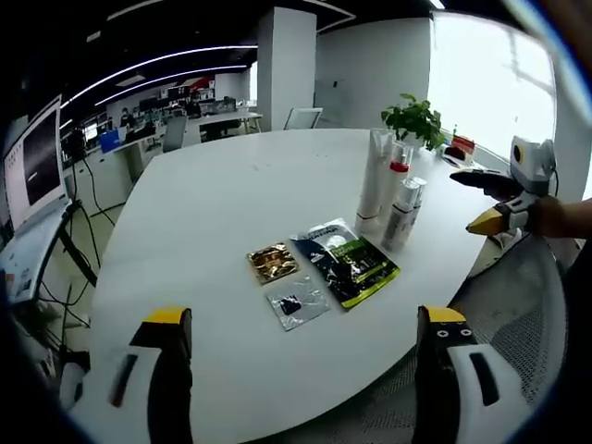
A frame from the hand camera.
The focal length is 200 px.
How far is the counter located at [232, 195] away from the spot at pixel [194, 122]?
(a) 241.8 centimeters (b) 386.3 centimeters (c) 617.3 centimeters (d) 151.3 centimeters
a
Distance, the spot at pixel [311, 167] to the spot at pixel [296, 314]?
(a) 48.3 centimeters (b) 75.4 centimeters
a
What distance separates the spot at pixel [414, 232] from the spot at pixel [354, 68]?
(a) 231.0 centimeters (b) 336.4 centimeters
b
Depth check: which is nearer the camera, the spot at pixel [296, 314] or the counter located at [232, 195]?
(a) the counter located at [232, 195] (b) the spot at pixel [296, 314]
b
What is the depth value of the spot at pixel [354, 68]?
(a) 50.9 centimeters (b) 144.4 centimeters (c) 243.2 centimeters (d) 85.7 centimeters
c
Which is farther from the spot the photo was taken from, the spot at pixel [414, 232] or the spot at pixel [283, 70]?
(a) the spot at pixel [283, 70] (b) the spot at pixel [414, 232]
a
